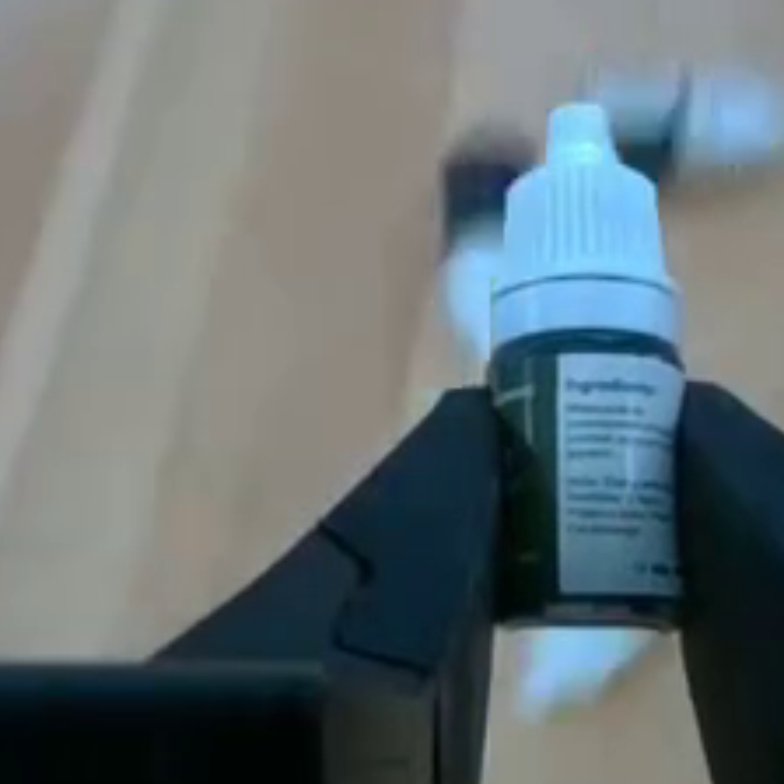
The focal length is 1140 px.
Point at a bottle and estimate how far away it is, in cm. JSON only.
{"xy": [586, 309], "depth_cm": 10.0}
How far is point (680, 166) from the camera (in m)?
0.24
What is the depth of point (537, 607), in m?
0.09
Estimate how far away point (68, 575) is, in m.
0.22
